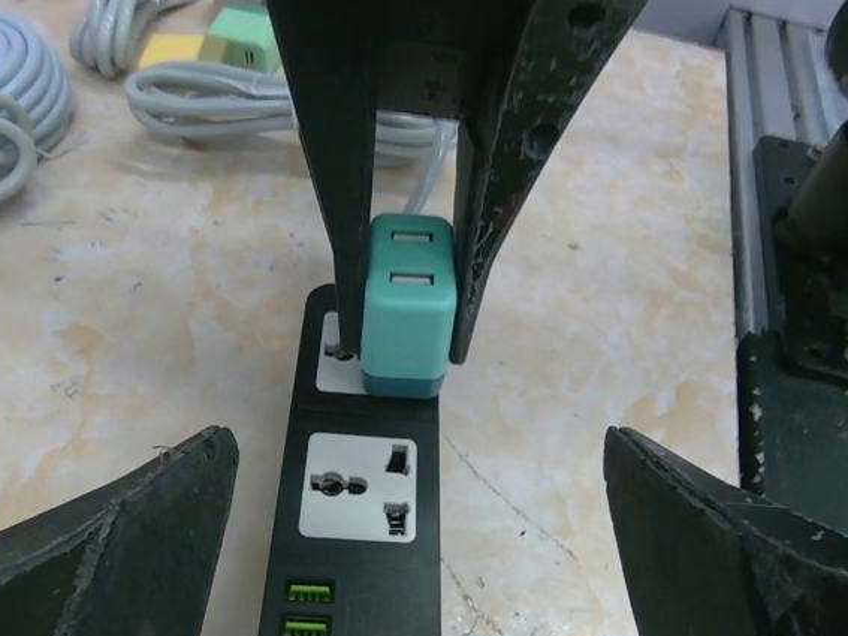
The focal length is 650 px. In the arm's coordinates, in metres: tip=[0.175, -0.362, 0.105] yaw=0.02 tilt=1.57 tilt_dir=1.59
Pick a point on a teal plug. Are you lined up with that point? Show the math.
Teal plug: pixel (409, 310)
Spot straight below the gripper: (404, 534)
Error right in the picture ≈ -0.002 m
Error up in the picture ≈ 0.043 m
Picture right, in the arm's axes = (cos(yaw), sin(yaw)) = (cos(0.02), sin(0.02)) = (1.000, 0.020)
Picture up, in the arm's axes = (-sin(yaw), cos(yaw)) = (-0.020, 1.000)
Move = error right × picture right + error up × picture up = -0.002 × (1.000, 0.020) + 0.043 × (-0.020, 1.000) = (-0.003, 0.043) m
Goal = tip + move = (0.175, -0.362) + (-0.003, 0.043) = (0.172, -0.319) m
Distance to move = √((-0.003)² + 0.043²) = 0.043 m
Lined up (within 0.02 m)? 0.043 ≥ 0.02, so no
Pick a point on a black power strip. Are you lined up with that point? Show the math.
Black power strip: pixel (352, 606)
Spot straight below the gripper: (404, 534)
Error right in the picture ≈ -0.013 m
Error up in the picture ≈ -0.021 m
Picture right, in the arm's axes = (cos(yaw), sin(yaw)) = (cos(0.02), sin(0.02)) = (1.000, 0.020)
Picture up, in the arm's axes = (-sin(yaw), cos(yaw)) = (-0.020, 1.000)
Move = error right × picture right + error up × picture up = -0.013 × (1.000, 0.020) + (-0.021) × (-0.020, 1.000) = (-0.013, -0.021) m
Goal = tip + move = (0.175, -0.362) + (-0.013, -0.021) = (0.162, -0.383) m
Distance to move = √((-0.013)² + (-0.021)²) = 0.025 m
Lined up (within 0.02 m)? 0.025 ≥ 0.02, so no
